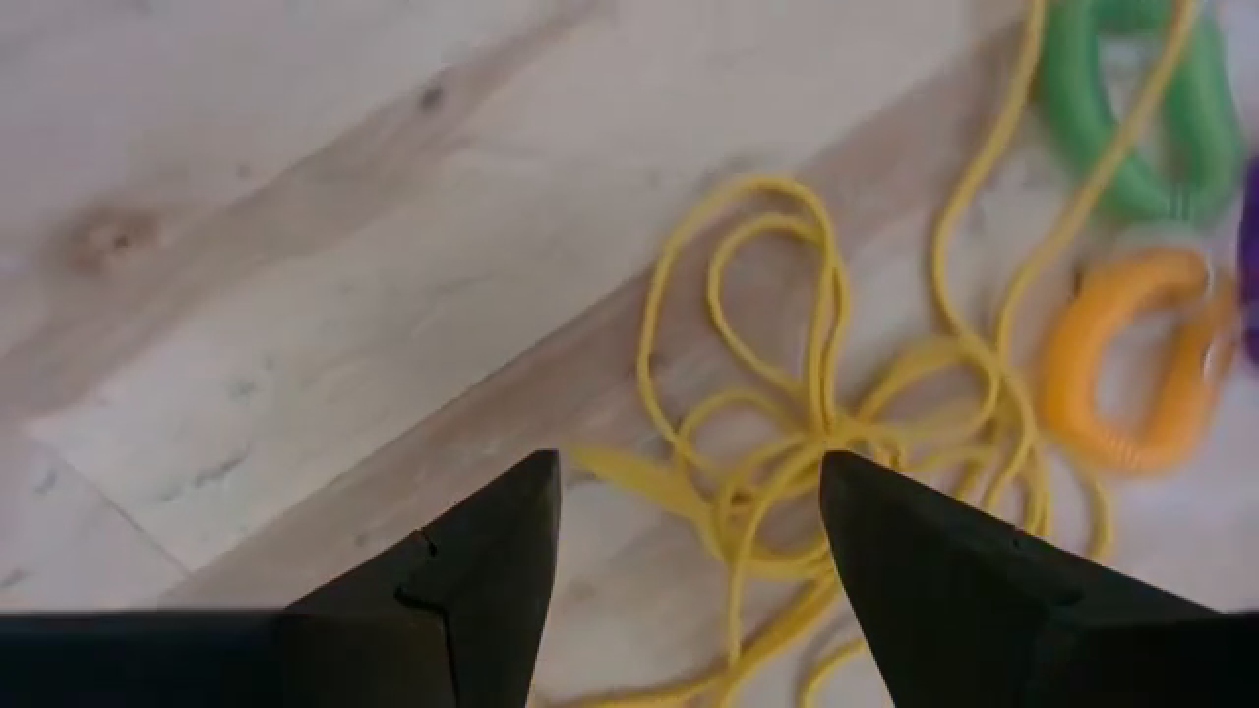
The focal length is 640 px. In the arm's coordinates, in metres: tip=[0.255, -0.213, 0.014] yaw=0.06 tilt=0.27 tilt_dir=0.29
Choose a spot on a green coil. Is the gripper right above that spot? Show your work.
Green coil: pixel (1130, 109)
Where the gripper would land: (651, 417)
Offset right in the picture ≈ 0.111 m
Offset up in the picture ≈ 0.063 m
Picture right, in the arm's axes = (cos(yaw), sin(yaw)) = (cos(0.06), sin(0.06)) = (0.998, 0.060)
Picture up, in the arm's axes = (-sin(yaw), cos(yaw)) = (-0.060, 0.998)
Move = offset right · picture right + offset up · picture up = 0.111 · (0.998, 0.060) + 0.063 · (-0.060, 0.998) = (0.107, 0.070) m
Goal = tip + move = (0.255, -0.213) + (0.107, 0.070) = (0.362, -0.143) m
Distance to move = √(0.107² + 0.070²) = 0.128 m
Lined up (within 0.02 m)? 0.128 ≥ 0.02, so no
